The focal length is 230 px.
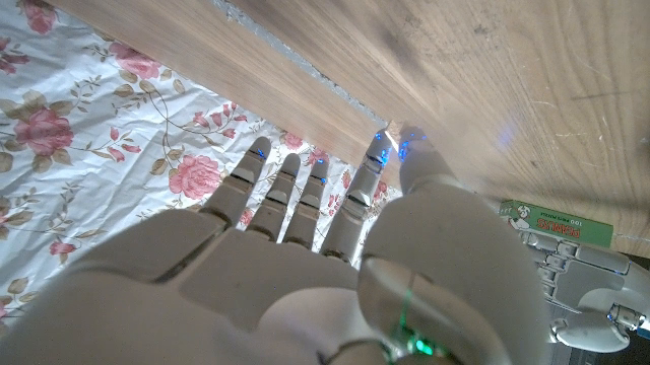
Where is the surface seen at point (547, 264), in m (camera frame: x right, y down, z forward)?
(0.326, 0.102, 0.336)

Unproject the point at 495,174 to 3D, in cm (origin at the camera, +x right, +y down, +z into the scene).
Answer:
(25.9, -2.2, 35.2)

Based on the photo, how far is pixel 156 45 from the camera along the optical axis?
30.7 cm

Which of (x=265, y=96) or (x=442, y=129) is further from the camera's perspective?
(x=265, y=96)

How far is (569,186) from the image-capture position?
0.988 feet

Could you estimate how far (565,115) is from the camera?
183 mm

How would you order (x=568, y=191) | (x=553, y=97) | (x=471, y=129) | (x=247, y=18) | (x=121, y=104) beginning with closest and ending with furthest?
1. (x=553, y=97)
2. (x=247, y=18)
3. (x=471, y=129)
4. (x=568, y=191)
5. (x=121, y=104)

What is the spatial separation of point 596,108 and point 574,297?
10.90 inches

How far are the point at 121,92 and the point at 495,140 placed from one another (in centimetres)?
53.3

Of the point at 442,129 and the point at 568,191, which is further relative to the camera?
the point at 568,191

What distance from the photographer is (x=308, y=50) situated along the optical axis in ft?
0.69

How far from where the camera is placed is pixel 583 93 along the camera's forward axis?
0.16 meters

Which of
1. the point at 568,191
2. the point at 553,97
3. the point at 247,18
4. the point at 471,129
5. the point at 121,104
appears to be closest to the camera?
the point at 553,97

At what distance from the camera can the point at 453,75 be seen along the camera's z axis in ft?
0.59

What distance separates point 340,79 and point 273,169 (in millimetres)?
308

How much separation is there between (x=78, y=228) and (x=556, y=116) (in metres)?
0.59

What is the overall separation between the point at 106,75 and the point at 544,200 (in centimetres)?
73.0

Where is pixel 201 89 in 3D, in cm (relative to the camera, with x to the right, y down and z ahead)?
(-23.5, -17.1, 41.5)

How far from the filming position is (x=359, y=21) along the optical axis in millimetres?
162

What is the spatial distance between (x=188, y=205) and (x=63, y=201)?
155 mm

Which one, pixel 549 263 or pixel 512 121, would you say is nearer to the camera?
pixel 512 121

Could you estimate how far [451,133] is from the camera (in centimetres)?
27.2

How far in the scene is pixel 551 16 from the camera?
11.9cm
